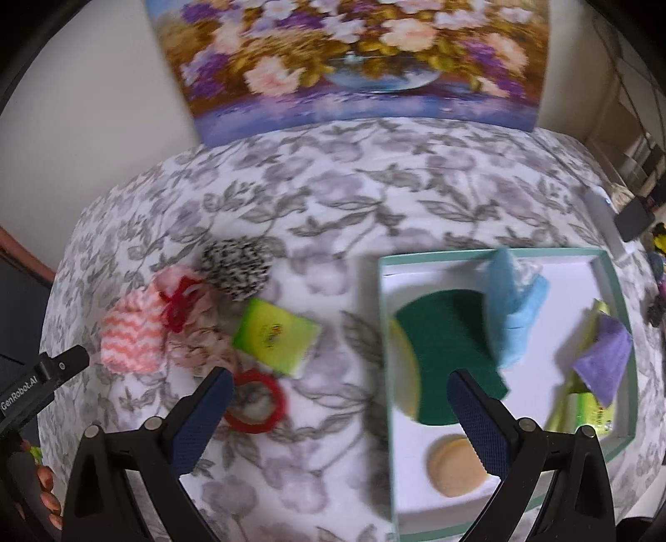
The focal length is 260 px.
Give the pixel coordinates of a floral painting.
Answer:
[354, 63]

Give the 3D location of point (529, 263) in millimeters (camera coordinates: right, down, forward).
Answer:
(189, -30, 199)

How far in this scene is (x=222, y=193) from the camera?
0.974 ft

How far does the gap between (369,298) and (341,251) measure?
5.4cm

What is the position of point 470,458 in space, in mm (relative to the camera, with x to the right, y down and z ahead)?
(100, 124, 144)

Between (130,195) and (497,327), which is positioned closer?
(497,327)

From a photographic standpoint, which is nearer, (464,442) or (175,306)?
(464,442)

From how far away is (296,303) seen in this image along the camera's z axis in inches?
8.84

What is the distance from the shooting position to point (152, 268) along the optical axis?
0.270m

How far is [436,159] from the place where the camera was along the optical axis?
0.270 m

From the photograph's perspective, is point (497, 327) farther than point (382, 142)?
No

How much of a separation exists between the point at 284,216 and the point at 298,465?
24.2 centimetres

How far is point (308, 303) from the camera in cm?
22.3

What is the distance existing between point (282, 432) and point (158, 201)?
1.272 ft

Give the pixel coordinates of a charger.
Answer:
(633, 219)

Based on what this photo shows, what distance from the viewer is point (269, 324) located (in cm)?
19.6

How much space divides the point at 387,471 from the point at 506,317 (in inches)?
5.64

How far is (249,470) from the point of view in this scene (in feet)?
0.569

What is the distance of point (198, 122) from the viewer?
30.5 centimetres
